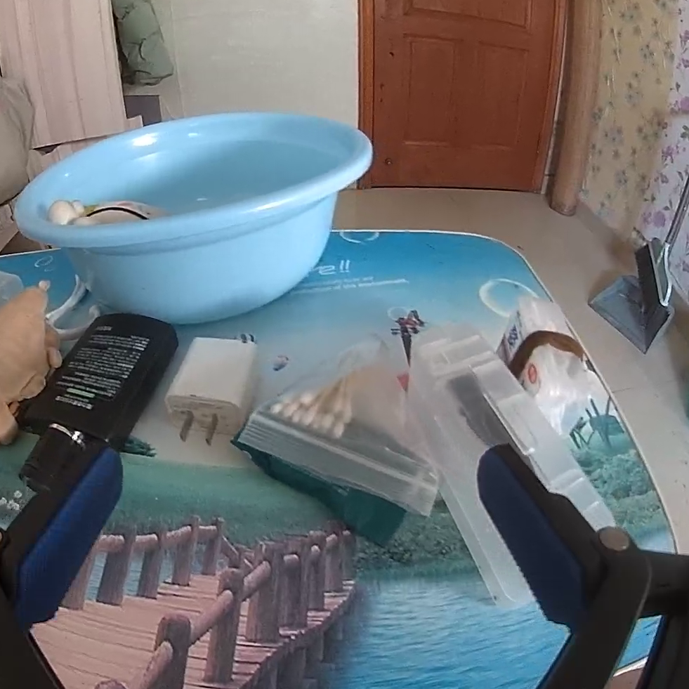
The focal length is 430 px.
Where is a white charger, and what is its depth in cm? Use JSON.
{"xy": [215, 381], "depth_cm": 20.1}
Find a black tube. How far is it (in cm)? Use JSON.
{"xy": [109, 381], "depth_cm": 20.6}
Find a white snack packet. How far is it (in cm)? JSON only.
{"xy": [545, 353], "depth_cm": 16.4}
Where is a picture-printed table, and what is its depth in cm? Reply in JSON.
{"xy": [306, 585], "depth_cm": 14.6}
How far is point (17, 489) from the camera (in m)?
0.175
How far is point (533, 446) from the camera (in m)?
0.124
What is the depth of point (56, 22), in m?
0.669
